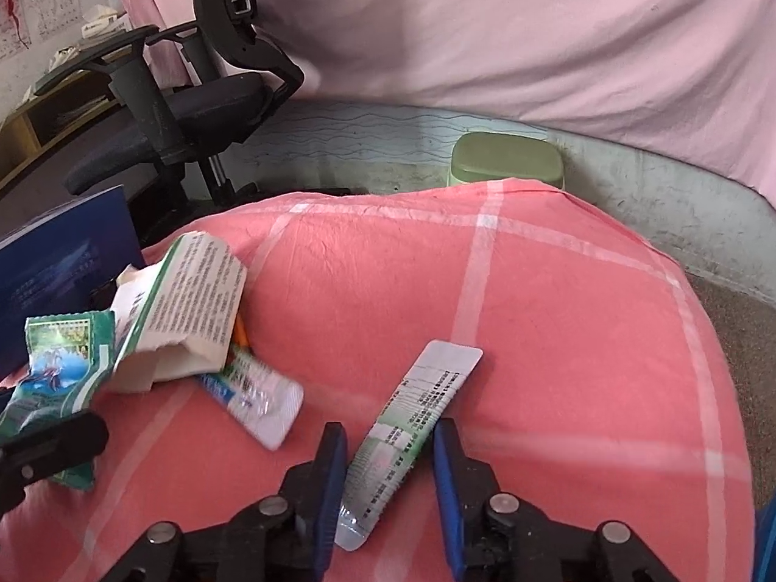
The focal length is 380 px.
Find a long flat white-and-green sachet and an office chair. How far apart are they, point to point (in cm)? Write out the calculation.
Long flat white-and-green sachet: at (417, 422), depth ≈ 11.6 cm
Office chair: at (186, 99), depth ≈ 57.9 cm
Offset across the image ≈ 68.3 cm
Depth offset = 57.9 − 11.6 = 46.3 cm
Distance = √(offset across the image² + depth offset²) = √(68.3² + 46.3²) = 82.5 cm
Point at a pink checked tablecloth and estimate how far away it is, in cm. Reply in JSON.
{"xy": [545, 319], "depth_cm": 13.7}
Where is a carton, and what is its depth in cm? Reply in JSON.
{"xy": [186, 313], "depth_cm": 14.0}
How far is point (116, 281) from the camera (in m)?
0.20
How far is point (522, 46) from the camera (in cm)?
56.0
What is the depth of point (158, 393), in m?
0.14
